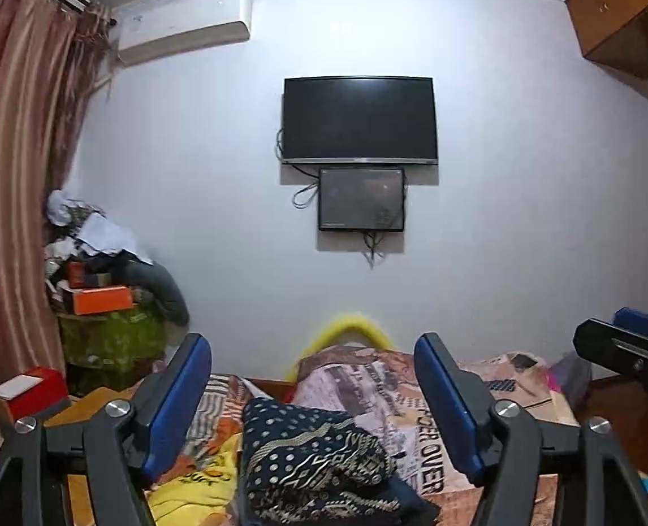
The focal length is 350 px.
Point column 515, row 68 sits 1.5 metres from the camera.
Point column 551, row 406 is at a depth of 0.8 metres.
In this photo, of point column 29, row 134 and point column 556, row 71, the more distant one is point column 556, row 71.
The distance from point column 556, row 71 to point column 123, row 198 is 2.6 metres.
